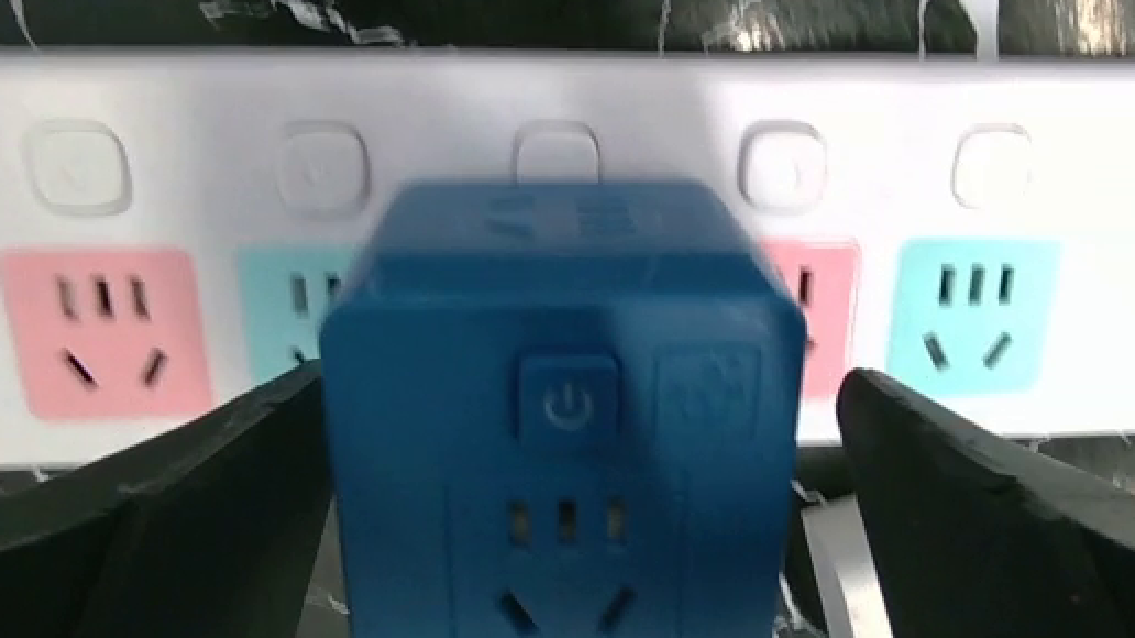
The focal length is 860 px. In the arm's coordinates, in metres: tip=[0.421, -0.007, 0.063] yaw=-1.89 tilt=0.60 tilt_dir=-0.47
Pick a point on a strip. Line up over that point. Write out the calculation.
Strip: pixel (562, 106)
Spot straight below the gripper: (594, 389)
Error right in the image: about -0.005 m
Error up in the image: about 0.047 m
Image right, in the arm's axes = (cos(yaw), sin(yaw)) = (cos(-1.89), sin(-1.89)) = (-0.314, -0.949)
Image up, in the arm's axes = (-sin(yaw), cos(yaw)) = (0.949, -0.314)
Move = error right * image right + error up * image up = -0.005 * (-0.314, -0.949) + 0.047 * (0.949, -0.314) = (0.046, -0.010) m
Goal = tip + move = (0.421, -0.007) + (0.046, -0.010) = (0.467, -0.017) m
Length of the move = sqrt(0.046^2 + (-0.010)^2) = 0.047 m
Lined up already (within 0.02 m)? 0.047 >= 0.02, so no
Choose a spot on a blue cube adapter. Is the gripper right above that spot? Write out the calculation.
Blue cube adapter: pixel (570, 427)
Spot straight below the gripper: (594, 389)
Error right in the image: about -0.007 m
Error up in the image: about 0.012 m, after correcting for the viewing angle (in raw pixels, the point is below the landing spot)
Image right, in the arm's axes = (cos(yaw), sin(yaw)) = (cos(-1.89), sin(-1.89)) = (-0.314, -0.949)
Image up, in the arm's axes = (-sin(yaw), cos(yaw)) = (0.949, -0.314)
Move = error right * image right + error up * image up = -0.007 * (-0.314, -0.949) + 0.012 * (0.949, -0.314) = (0.014, 0.003) m
Goal = tip + move = (0.421, -0.007) + (0.014, 0.003) = (0.435, -0.004) m
Length of the move = sqrt(0.014^2 + 0.003^2) = 0.014 m
Lined up (within 0.02 m)? 0.014 < 0.02, so yes
